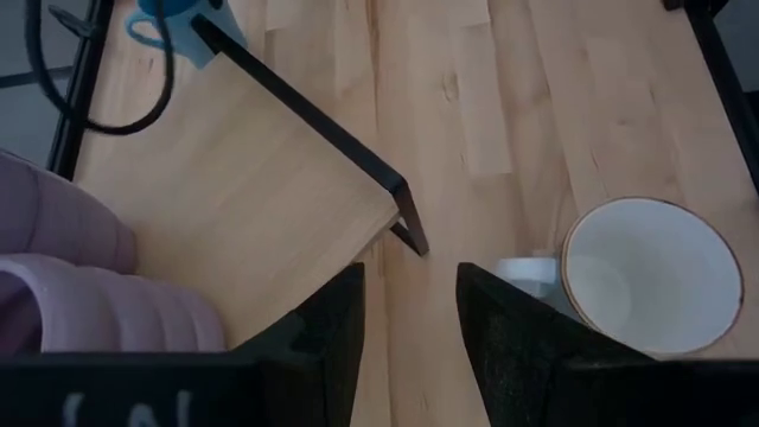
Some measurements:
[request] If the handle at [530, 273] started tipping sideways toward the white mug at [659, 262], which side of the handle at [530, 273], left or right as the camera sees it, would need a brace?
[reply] Right
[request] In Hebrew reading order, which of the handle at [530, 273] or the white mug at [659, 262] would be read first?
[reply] The white mug
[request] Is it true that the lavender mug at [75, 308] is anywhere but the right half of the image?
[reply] Yes
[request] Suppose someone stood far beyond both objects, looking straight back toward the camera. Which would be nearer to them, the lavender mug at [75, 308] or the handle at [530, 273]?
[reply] The handle
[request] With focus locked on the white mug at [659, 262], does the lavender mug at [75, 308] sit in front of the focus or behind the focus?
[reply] In front of the focus
